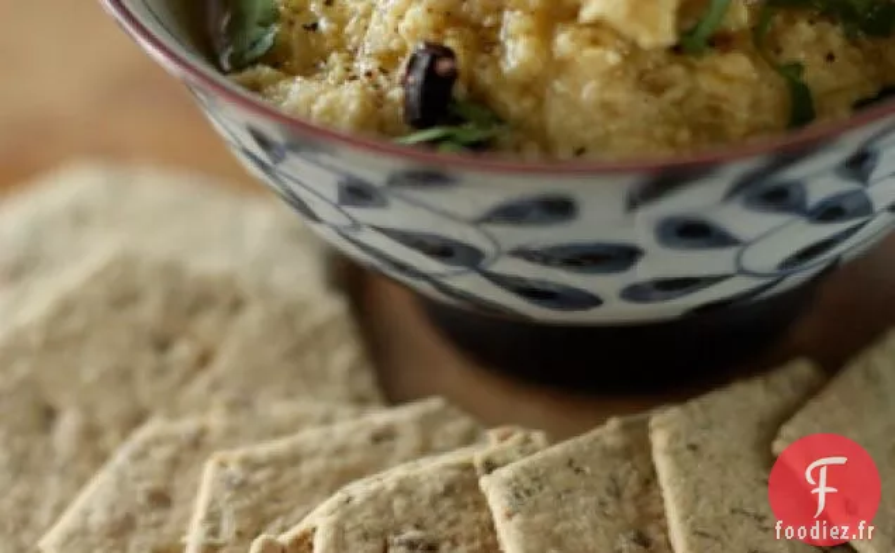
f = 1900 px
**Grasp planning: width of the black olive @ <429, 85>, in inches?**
0.3 in.

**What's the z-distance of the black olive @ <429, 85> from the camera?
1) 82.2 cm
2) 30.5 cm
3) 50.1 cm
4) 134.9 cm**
2

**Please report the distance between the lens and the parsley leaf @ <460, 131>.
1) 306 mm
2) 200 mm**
1

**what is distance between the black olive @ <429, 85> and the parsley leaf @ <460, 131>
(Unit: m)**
0.009 m.

